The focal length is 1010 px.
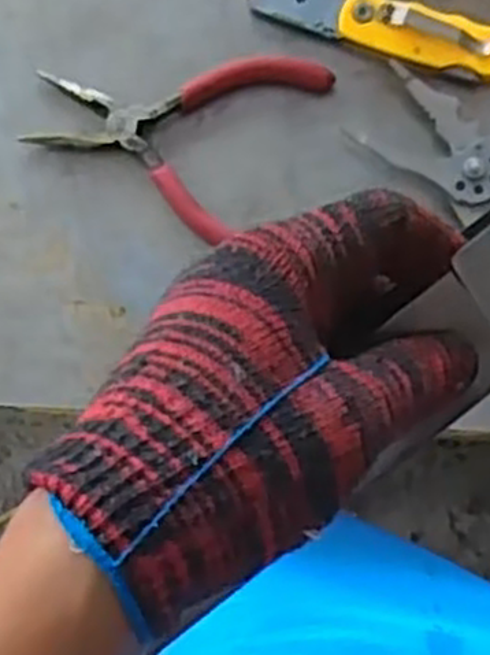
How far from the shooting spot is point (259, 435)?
24.3 cm

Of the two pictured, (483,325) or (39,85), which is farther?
(39,85)

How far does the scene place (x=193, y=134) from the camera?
1.791 feet

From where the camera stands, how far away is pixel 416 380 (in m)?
0.285

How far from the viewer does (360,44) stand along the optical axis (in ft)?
1.774

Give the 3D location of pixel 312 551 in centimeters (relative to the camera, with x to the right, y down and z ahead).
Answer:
(3.7, 12.2, 54.4)

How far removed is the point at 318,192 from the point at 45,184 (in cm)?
14.3

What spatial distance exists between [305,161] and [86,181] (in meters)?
0.114

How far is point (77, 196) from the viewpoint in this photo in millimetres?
543

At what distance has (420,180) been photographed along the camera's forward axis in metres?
0.525

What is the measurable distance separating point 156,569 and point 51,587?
0.083 ft

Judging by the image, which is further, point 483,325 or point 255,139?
point 255,139

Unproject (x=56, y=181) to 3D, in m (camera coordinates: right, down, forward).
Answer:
(-0.099, -0.075, 0.545)

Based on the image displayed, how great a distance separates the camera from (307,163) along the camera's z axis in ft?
1.770

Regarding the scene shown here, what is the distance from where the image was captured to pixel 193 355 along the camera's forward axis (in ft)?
0.825

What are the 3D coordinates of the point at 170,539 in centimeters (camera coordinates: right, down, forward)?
(-1.8, 5.0, 23.4)

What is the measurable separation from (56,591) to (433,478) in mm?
1064

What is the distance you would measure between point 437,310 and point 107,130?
284 millimetres

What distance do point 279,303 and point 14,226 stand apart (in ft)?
1.029

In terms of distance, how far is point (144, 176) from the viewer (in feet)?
1.771

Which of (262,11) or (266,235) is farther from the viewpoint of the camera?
(262,11)
